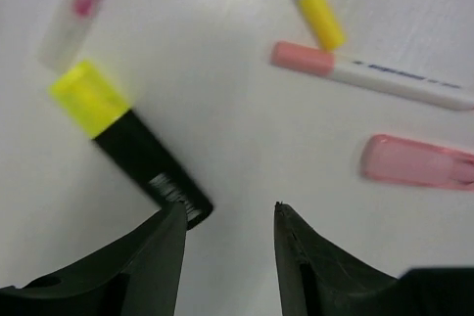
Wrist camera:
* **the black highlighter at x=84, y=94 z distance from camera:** 0.19 metres
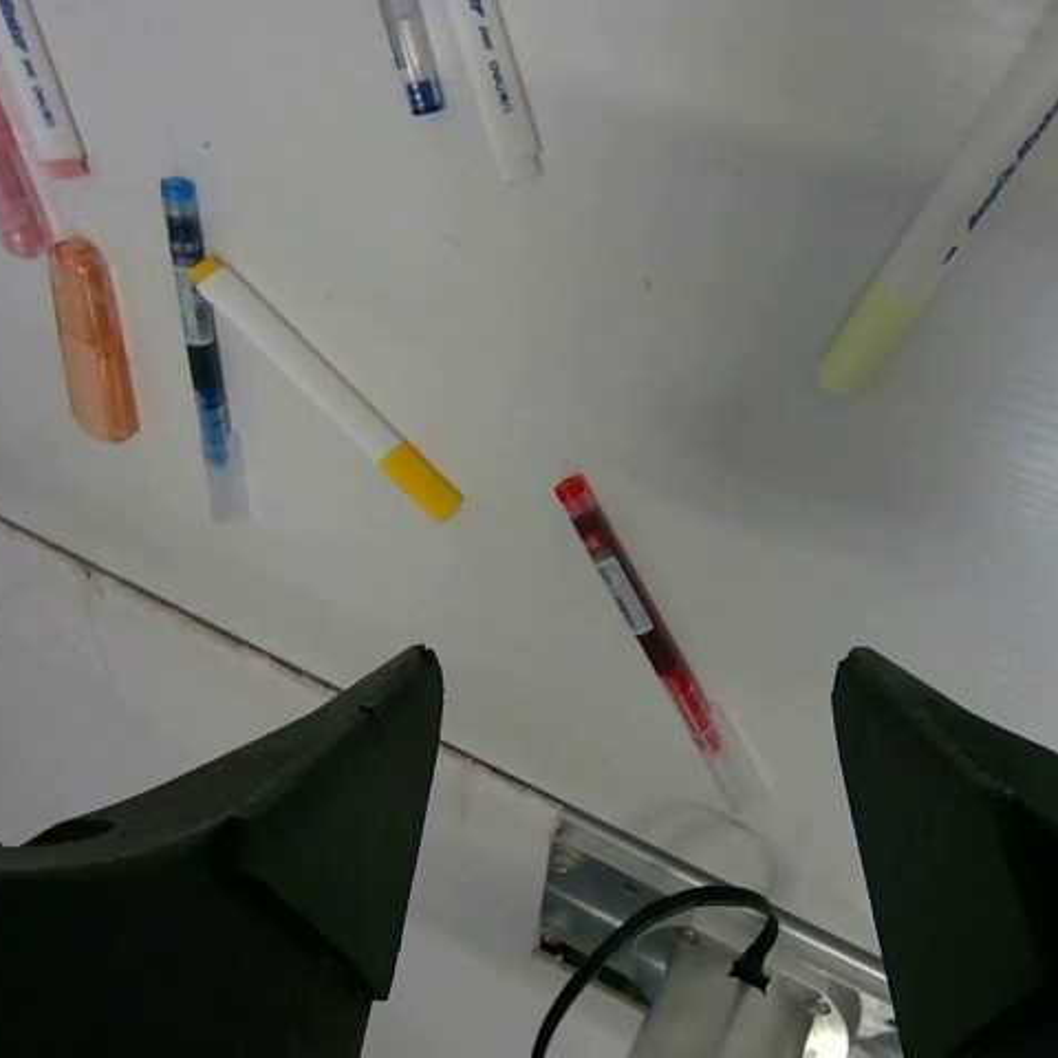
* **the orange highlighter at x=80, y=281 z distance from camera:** 0.32 metres
